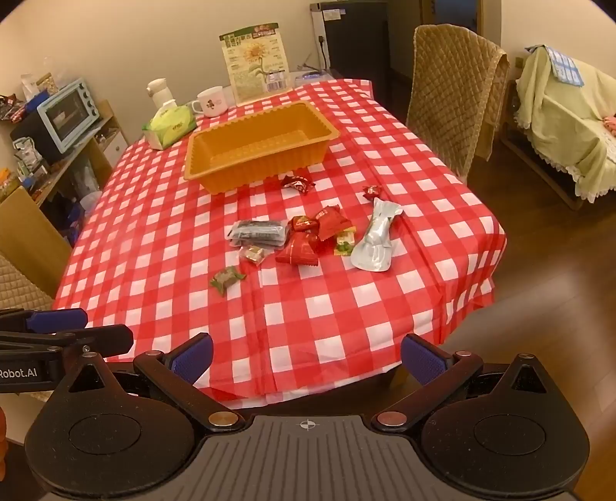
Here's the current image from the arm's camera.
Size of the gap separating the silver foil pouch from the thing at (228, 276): 5.4 inches
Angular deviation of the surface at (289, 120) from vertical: 14°
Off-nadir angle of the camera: 41°
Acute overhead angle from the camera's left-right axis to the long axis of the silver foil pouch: 69°
